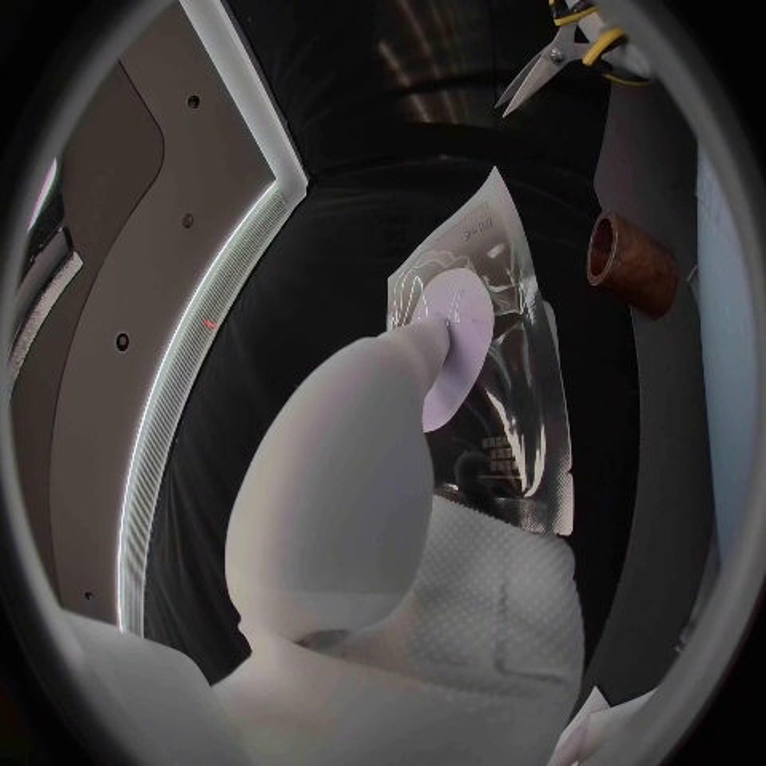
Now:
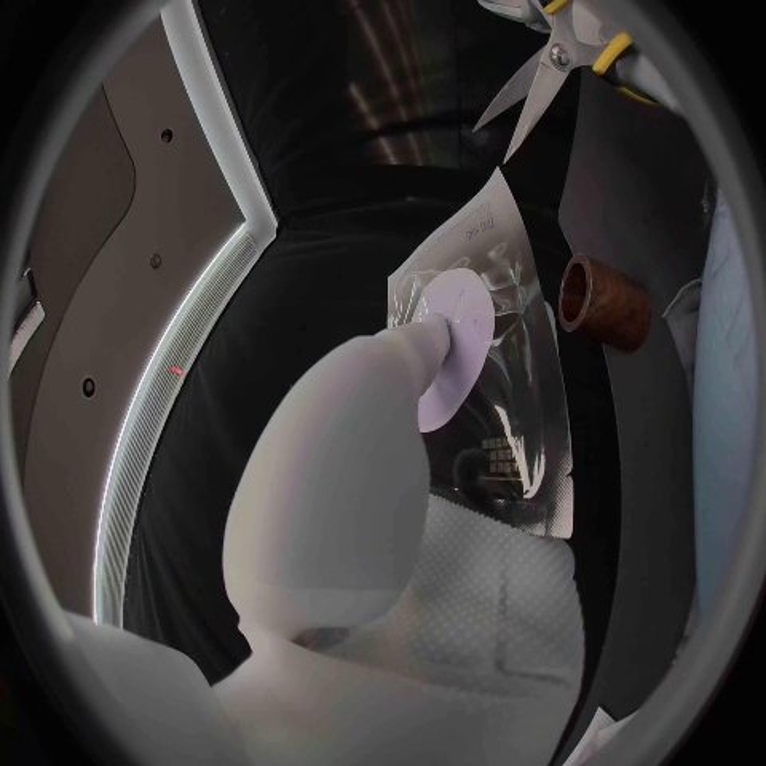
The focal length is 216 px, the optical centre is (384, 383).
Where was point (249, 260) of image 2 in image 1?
[280, 218]
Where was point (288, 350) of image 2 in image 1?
[319, 302]
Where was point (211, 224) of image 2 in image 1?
[241, 184]
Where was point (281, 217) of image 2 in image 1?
[312, 176]
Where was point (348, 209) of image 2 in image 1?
[380, 167]
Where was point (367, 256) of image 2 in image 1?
[399, 212]
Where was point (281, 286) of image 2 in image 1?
[313, 241]
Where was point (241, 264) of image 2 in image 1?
[272, 221]
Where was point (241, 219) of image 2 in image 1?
[272, 178]
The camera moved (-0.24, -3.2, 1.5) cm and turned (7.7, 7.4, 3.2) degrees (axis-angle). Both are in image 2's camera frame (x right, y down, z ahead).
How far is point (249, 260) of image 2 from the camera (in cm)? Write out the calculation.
Same point in image 1: (280, 218)
Lens distortion: too large to triangulate
Depth: about 119.9 cm
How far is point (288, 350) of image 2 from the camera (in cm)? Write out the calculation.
Same point in image 1: (319, 302)
Lens distortion: too large to triangulate
Depth: about 82.6 cm
